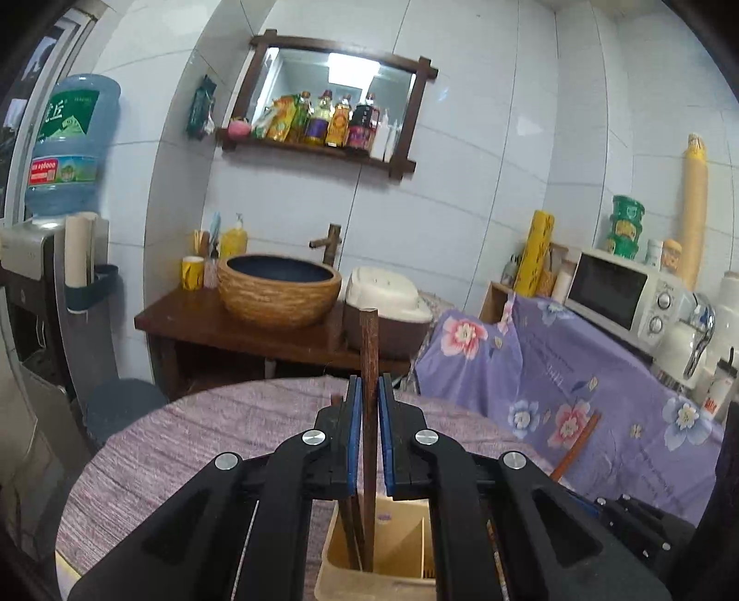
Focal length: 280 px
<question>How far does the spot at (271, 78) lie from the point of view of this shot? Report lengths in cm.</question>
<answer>80.3</answer>
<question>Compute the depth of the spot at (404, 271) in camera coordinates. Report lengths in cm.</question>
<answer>116.2</answer>
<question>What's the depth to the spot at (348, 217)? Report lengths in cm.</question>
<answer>104.9</answer>
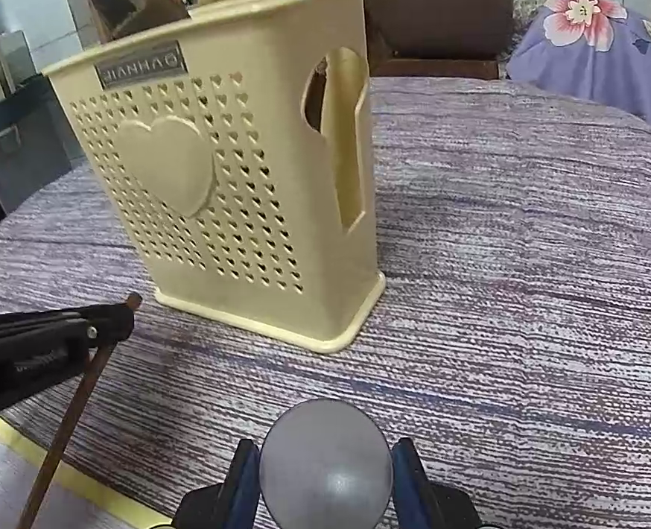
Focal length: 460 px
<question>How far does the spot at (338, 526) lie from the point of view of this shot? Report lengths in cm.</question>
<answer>10.2</answer>
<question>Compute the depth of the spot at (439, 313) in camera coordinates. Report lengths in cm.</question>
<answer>22.4</answer>
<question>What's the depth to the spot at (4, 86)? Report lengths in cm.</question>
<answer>68.4</answer>
